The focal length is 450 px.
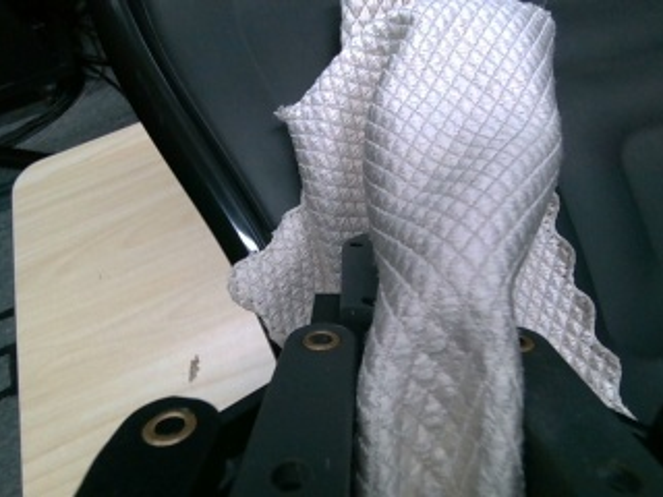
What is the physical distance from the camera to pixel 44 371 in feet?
0.972

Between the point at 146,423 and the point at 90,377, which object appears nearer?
the point at 146,423

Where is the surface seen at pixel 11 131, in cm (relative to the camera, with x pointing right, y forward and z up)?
(-91.4, 132.5, 33.6)

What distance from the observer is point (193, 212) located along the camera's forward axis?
33.3cm

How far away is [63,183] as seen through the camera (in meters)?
0.366

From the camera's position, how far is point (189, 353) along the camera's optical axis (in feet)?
0.937

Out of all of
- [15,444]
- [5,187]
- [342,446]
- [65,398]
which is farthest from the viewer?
[5,187]

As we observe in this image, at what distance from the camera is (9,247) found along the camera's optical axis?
45.19 inches

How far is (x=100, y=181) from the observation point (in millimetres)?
362

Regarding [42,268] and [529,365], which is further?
[42,268]

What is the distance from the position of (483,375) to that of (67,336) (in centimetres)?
31.2

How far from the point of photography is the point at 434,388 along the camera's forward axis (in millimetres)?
68

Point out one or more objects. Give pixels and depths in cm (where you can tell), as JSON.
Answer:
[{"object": "white quilted cloth", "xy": [444, 208]}, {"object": "light wooden table", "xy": [112, 301], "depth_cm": 31.1}]

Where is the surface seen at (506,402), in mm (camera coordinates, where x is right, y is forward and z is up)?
(25, 63, -22)

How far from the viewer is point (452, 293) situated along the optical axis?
0.071 meters

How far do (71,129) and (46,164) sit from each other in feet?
3.551

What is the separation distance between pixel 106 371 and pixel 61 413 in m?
0.034

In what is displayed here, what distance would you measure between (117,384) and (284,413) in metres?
0.263
